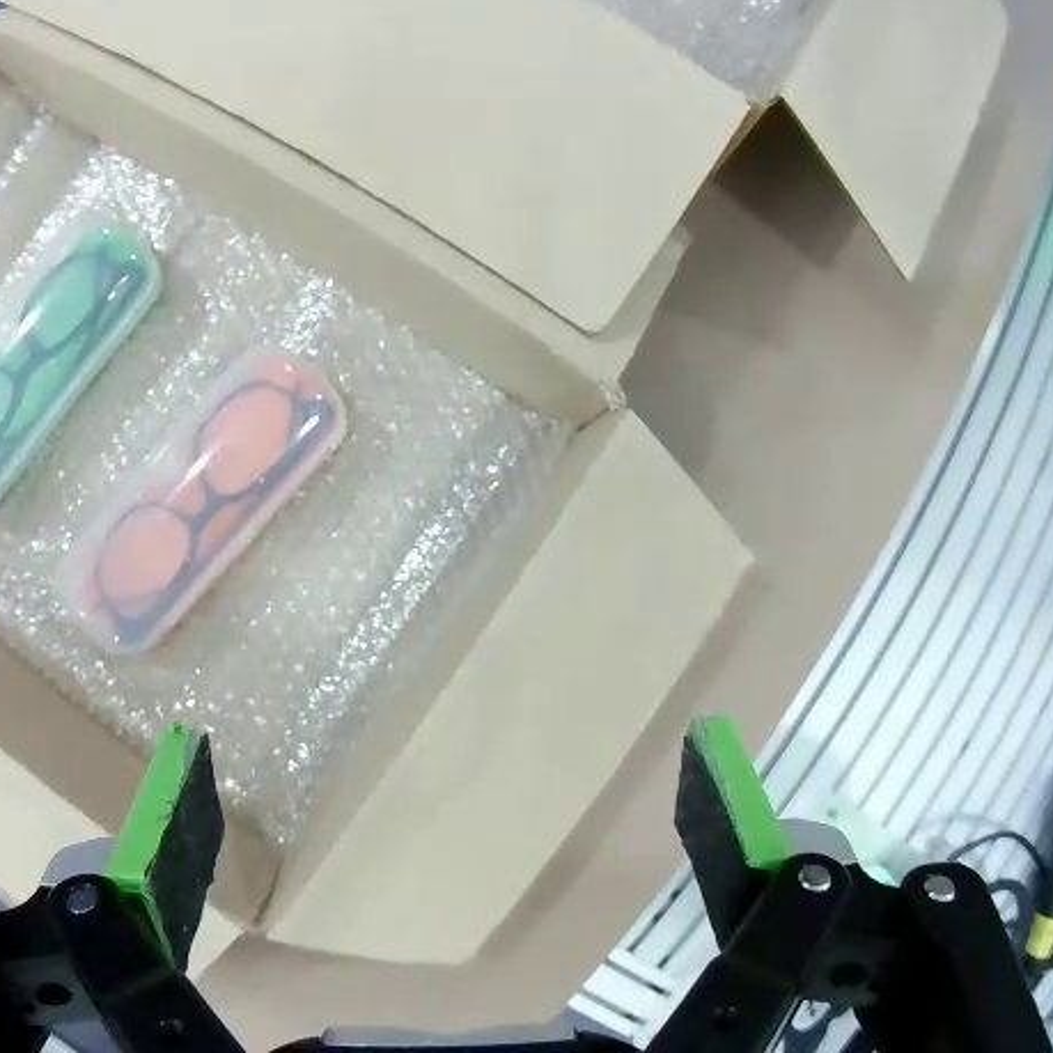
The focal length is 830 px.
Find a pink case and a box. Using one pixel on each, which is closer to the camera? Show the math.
Pink case: at (267, 423), depth ≈ 40.4 cm
Box: at (471, 776), depth ≈ 29.9 cm
Comparison: 29.9 < 40.4
Closer: box
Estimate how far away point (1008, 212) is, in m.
0.411
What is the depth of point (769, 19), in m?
0.390
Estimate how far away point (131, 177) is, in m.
0.405
